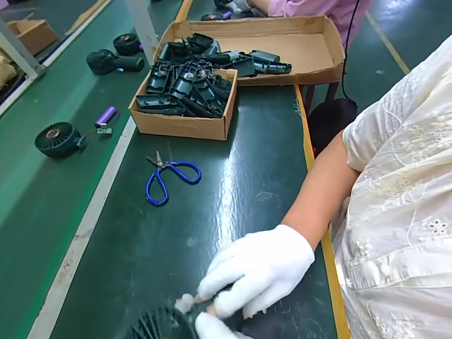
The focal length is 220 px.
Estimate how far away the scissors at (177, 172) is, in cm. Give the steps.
Edges: (148, 178), (201, 178)
Real size across the line of sight: about 10.7 cm
Size in the image = 201 - 148 = 53 px
Depth = focal length * real size / size in the image = 220 * 10.7 / 53 = 44.4 cm
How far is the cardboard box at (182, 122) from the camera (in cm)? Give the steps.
Edges: (128, 106), (234, 106)
Real size across the line of sight: about 25.1 cm
Size in the image = 234 - 128 = 106 px
Depth = focal length * real size / size in the image = 220 * 25.1 / 106 = 52.1 cm
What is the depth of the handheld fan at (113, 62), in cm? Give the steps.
Edges: (87, 64), (142, 58)
Real size across the line of sight: about 17.8 cm
Size in the image = sqrt((142 - 87)^2 + (64 - 58)^2) = 55 px
Depth = focal length * real size / size in the image = 220 * 17.8 / 55 = 71.2 cm
